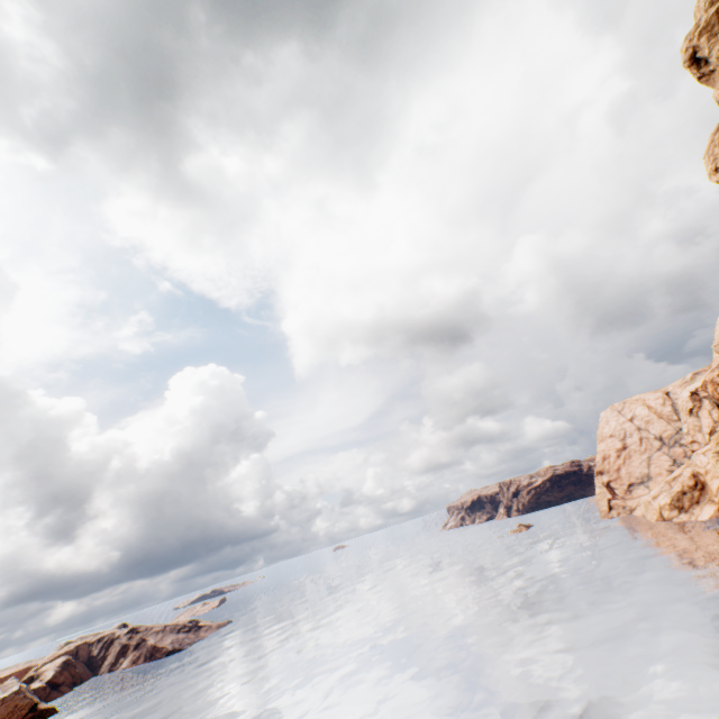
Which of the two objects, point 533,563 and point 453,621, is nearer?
point 453,621

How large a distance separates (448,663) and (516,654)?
8239mm

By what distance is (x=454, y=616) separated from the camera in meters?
58.9

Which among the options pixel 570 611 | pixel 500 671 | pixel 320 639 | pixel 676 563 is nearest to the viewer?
pixel 500 671

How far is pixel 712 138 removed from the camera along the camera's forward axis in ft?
65.0

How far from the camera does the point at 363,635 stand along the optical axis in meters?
64.1

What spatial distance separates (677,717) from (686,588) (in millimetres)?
25052

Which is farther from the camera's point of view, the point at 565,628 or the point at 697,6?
the point at 565,628

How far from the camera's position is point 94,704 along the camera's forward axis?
7506 centimetres

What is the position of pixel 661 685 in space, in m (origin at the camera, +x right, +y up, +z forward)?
(23.82, -25.77, 28.39)

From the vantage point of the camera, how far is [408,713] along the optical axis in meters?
35.6

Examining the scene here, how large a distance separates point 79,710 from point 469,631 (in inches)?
3336

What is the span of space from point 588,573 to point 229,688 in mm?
61769

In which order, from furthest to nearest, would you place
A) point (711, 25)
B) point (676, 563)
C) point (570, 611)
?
1. point (676, 563)
2. point (570, 611)
3. point (711, 25)

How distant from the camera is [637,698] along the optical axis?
27859mm

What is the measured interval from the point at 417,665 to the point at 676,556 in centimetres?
4201

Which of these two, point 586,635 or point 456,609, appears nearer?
point 586,635

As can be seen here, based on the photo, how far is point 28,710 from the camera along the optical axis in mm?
74312

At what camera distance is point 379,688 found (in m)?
42.8

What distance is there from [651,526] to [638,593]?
38615 millimetres

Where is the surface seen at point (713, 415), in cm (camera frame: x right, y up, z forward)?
(7530, -1181, 7638)

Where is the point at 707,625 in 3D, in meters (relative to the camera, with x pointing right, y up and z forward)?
(33.22, -25.38, 34.34)

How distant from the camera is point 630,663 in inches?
1271
